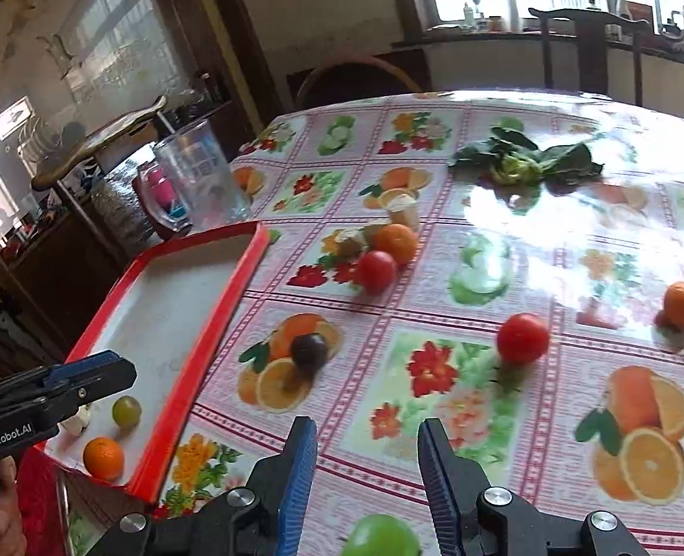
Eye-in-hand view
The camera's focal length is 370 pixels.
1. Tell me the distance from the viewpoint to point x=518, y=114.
17.0 inches.
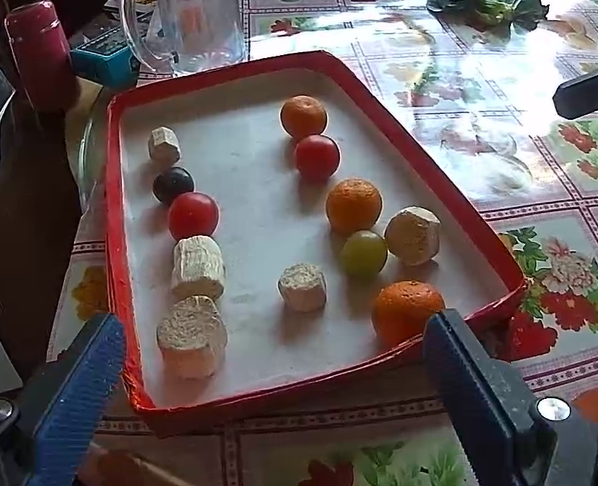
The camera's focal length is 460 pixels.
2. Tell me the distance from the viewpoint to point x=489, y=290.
9.6 inches.
